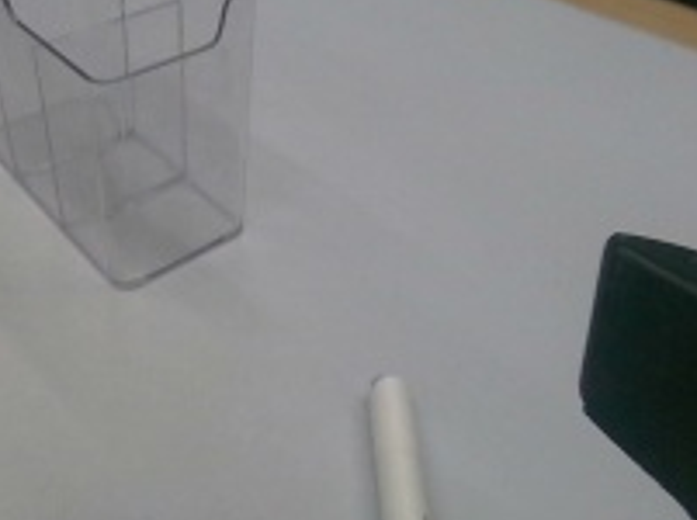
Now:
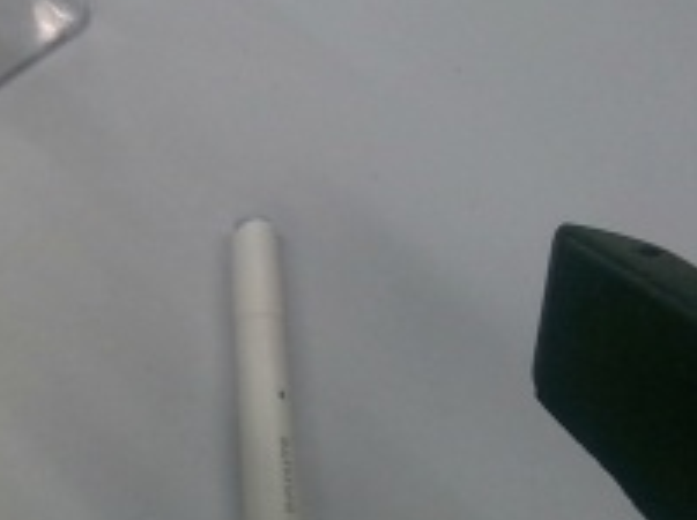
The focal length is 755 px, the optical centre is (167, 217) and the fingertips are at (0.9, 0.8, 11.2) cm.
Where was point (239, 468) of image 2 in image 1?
out of view
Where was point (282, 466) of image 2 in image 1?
out of view
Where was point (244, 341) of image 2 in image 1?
[386, 475]
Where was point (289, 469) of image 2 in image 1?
out of view
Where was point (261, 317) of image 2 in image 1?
[402, 452]
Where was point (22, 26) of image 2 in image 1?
[189, 229]
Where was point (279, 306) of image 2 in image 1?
[416, 447]
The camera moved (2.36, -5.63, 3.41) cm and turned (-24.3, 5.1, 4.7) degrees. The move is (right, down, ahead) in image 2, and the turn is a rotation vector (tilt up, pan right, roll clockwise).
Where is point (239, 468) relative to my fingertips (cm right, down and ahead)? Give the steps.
In image 1: out of view, so can't triangulate
Estimated depth ≈ 18.0 cm
Right of the camera = (x - centre x) * depth / focal length = (239 - 167) * 18.0 / 755 = 1.7 cm
Down from the camera = (y - centre y) * depth / focal length = (468 - 217) * 18.0 / 755 = 6.0 cm
Offset = (right, down, depth) - fingertips = (1.7, 6.0, 18.0) - (0.9, 0.8, 11.2) = (0.8, 5.2, 6.8) cm
Between the fingers? no
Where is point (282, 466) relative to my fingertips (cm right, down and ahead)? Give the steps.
In image 1: out of view, so can't triangulate
Estimated depth ≈ 17.1 cm
Right of the camera = (x - centre x) * depth / focal length = (282 - 167) * 17.1 / 755 = 2.6 cm
Down from the camera = (y - centre y) * depth / focal length = (466 - 217) * 17.1 / 755 = 5.6 cm
Offset = (right, down, depth) - fingertips = (2.6, 5.6, 17.1) - (0.9, 0.8, 11.2) = (1.7, 4.8, 5.9) cm
Between the fingers? no
